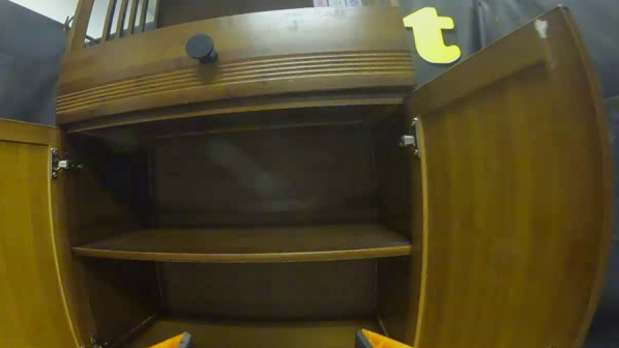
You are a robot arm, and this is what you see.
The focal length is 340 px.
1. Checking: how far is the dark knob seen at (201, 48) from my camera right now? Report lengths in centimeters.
37.8 centimeters
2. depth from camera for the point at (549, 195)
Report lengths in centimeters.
18.5 centimeters
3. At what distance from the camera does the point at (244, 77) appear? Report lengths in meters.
0.409 meters
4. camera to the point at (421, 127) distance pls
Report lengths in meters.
0.398 meters
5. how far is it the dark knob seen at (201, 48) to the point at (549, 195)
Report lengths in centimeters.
40.7 centimeters
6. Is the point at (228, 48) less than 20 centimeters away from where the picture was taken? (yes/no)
no
